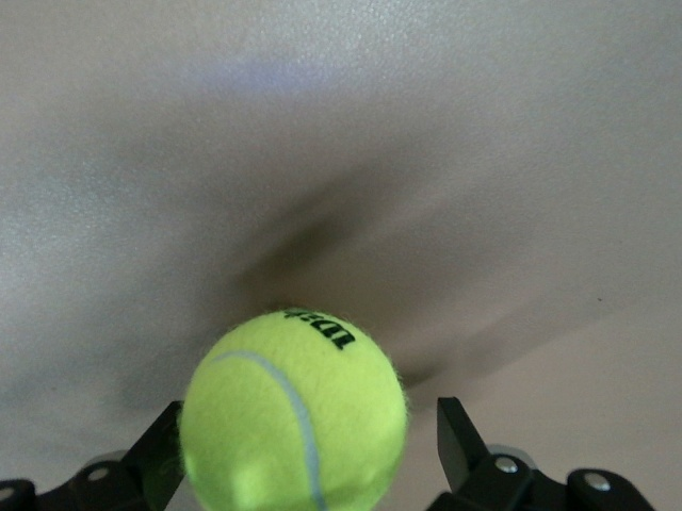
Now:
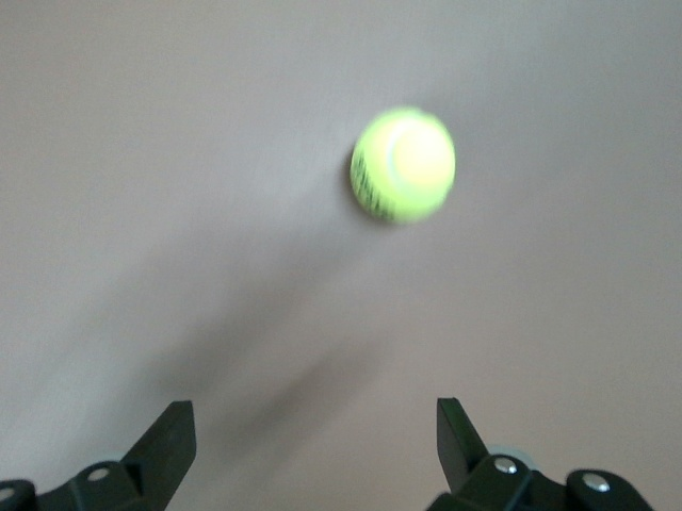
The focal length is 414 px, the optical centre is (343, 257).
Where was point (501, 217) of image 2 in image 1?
out of view
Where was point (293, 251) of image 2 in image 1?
out of view
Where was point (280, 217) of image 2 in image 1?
out of view
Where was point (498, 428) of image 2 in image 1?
[540, 316]
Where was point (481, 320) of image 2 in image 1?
[590, 44]
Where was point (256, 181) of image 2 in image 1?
out of view
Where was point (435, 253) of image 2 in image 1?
out of view
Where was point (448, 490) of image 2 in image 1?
on the gripper
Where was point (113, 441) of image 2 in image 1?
out of view
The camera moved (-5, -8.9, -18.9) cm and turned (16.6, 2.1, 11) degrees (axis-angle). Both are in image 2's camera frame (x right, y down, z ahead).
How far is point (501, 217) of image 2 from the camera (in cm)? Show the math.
Match in image 1: out of view, so can't triangulate
Depth by eye ≈ 32.3 cm
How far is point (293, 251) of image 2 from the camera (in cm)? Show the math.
Match in image 1: out of view, so can't triangulate
Depth by eye ≈ 30.2 cm
